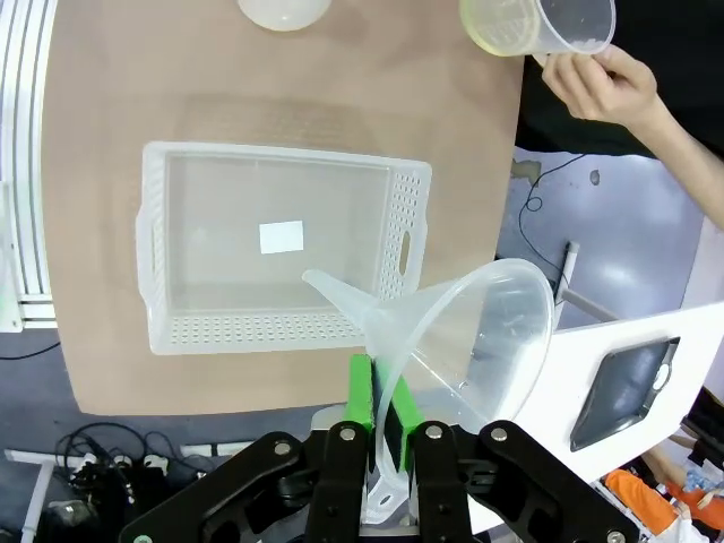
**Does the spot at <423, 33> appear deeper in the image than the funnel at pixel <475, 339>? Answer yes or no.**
yes

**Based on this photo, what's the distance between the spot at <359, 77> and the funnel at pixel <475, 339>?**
363 mm

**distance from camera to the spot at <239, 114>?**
403 mm

